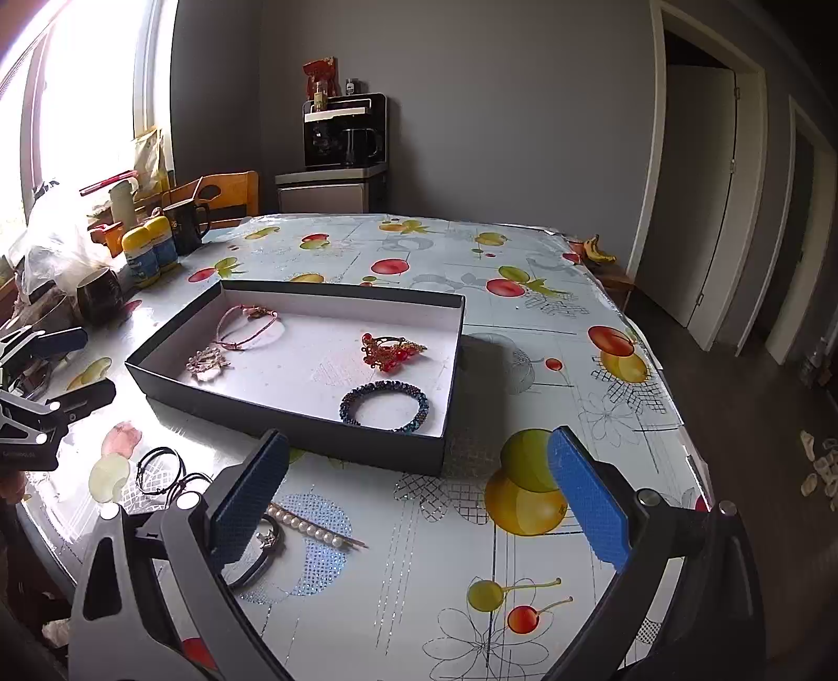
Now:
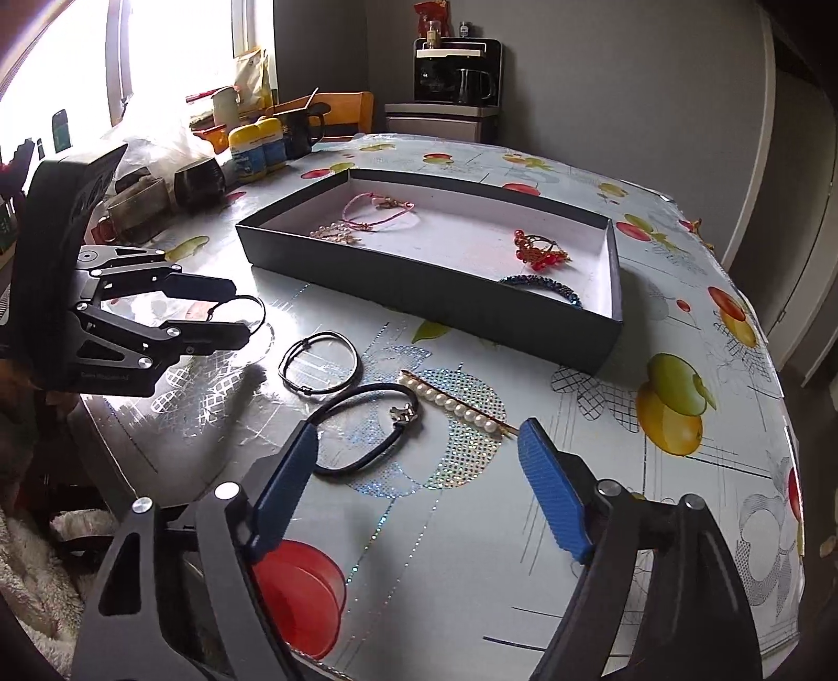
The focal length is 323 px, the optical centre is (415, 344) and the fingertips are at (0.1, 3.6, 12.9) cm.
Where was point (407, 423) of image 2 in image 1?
[271, 546]
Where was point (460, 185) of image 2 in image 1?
[319, 287]
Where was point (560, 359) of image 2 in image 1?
[402, 468]
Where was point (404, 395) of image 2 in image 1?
[266, 522]
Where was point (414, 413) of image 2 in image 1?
[274, 537]
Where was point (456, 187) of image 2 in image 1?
[316, 290]
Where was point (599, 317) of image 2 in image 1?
[421, 438]
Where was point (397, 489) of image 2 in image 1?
[272, 597]
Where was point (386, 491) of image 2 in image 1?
[264, 599]
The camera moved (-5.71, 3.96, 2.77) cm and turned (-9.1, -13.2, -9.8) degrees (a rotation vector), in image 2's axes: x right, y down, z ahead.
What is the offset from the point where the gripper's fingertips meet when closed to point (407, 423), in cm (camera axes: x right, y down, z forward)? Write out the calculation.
Same point in image 1: (271, 546)
Lens distortion: too large to triangulate
Depth ≈ 14.7 cm
Right of the camera = (x - centre x) · depth / focal length = (407 - 415) · 14.7 / 323 = -0.4 cm
Down from the camera = (y - centre y) · depth / focal length = (423 - 344) · 14.7 / 323 = 3.6 cm
Offset = (right, down, depth) - fingertips = (-0.4, 3.6, 14.7) - (0.1, 3.6, 12.9) = (-0.5, 0.0, 1.8) cm
Is that point where the fingertips would close? no
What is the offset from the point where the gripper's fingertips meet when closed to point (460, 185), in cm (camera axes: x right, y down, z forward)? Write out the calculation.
Same point in image 1: (319, 287)
Lens distortion: too large to triangulate
Depth ≈ 29.4 cm
Right of the camera ≈ 4.5 cm
Down from the camera ≈ -15.9 cm
Offset = (right, down, depth) - fingertips = (4.5, -15.9, 29.4) - (0.1, 3.6, 12.9) = (4.4, -19.5, 16.5) cm
Is that point where the fingertips would close? no
